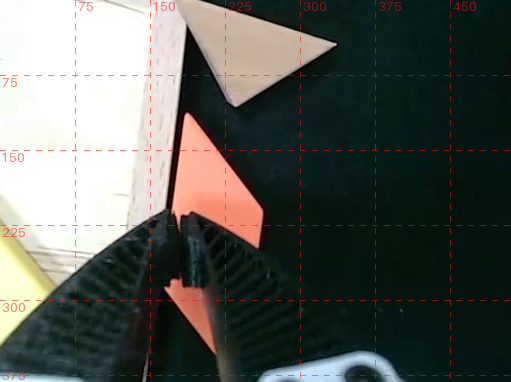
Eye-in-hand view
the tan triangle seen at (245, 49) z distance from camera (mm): 140
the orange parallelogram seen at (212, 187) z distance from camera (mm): 142
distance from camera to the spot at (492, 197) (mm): 151
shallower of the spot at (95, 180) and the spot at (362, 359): spot at (362, 359)
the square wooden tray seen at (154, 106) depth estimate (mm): 137
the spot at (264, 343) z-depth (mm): 89
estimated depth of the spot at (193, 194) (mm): 142
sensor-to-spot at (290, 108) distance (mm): 144
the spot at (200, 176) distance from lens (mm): 142
